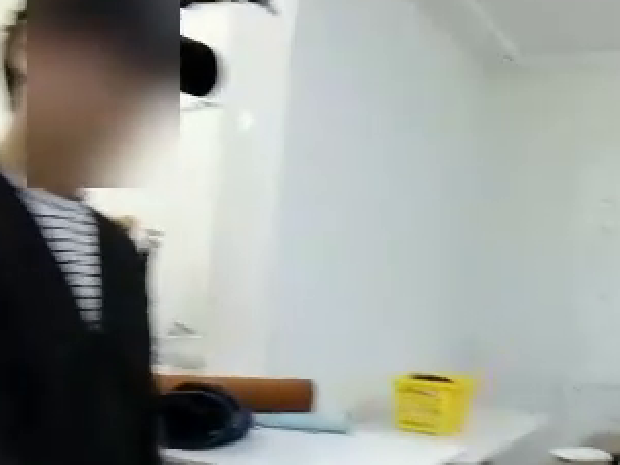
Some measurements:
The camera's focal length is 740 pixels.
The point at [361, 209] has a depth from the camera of 2534 millimetres.
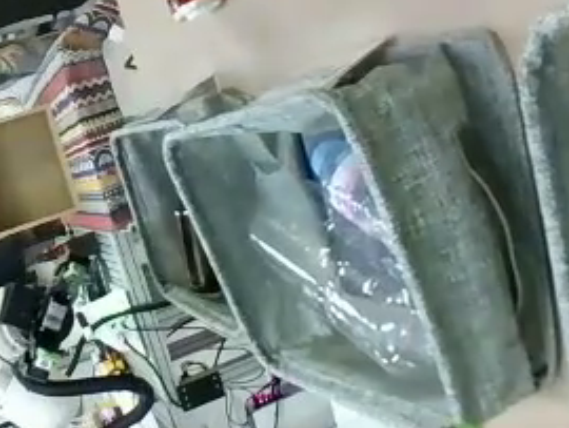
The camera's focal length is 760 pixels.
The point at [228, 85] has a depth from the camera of 756 millimetres.
